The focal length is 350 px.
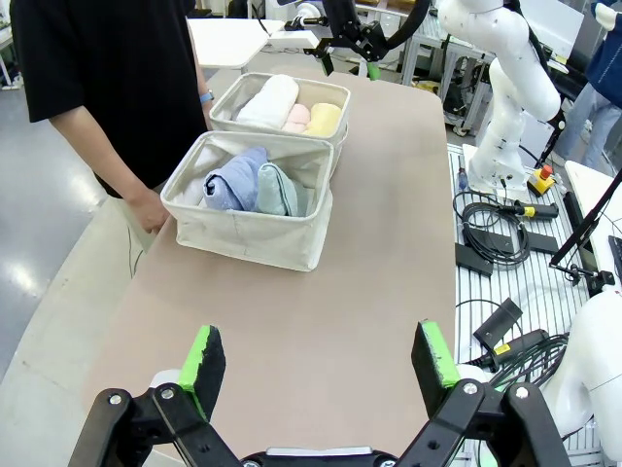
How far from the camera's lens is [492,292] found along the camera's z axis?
31.29 inches

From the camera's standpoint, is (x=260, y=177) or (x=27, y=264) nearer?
(x=260, y=177)

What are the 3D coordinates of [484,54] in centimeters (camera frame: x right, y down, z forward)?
(116.0, -120.2, 191.5)

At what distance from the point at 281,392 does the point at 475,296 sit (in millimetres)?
541

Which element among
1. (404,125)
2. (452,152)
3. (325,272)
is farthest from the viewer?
(452,152)

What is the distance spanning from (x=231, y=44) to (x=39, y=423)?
1.875 metres

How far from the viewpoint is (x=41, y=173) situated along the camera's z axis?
2048mm

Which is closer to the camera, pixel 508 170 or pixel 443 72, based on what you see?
pixel 508 170

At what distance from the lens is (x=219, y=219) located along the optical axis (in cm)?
56.5

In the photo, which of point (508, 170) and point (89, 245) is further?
point (89, 245)

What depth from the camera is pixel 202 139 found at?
2.252 ft

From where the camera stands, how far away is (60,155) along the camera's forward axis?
85.61 inches

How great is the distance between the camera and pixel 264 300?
0.596 meters

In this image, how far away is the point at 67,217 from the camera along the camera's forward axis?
71.25 inches

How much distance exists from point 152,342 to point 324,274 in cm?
32.7

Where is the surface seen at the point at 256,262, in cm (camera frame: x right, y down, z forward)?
(-9.9, 4.7, 64.2)

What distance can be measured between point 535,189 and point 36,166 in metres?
3.096

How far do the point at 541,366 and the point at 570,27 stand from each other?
214.1 cm

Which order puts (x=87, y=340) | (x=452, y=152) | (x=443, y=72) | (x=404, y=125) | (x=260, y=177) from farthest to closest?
(x=443, y=72) → (x=87, y=340) → (x=452, y=152) → (x=404, y=125) → (x=260, y=177)

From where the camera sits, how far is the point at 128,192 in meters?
0.703

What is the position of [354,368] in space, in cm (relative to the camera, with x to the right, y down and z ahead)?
(7.1, 21.0, 53.1)

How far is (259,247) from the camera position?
1.996 feet

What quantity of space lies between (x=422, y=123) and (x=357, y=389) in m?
0.782
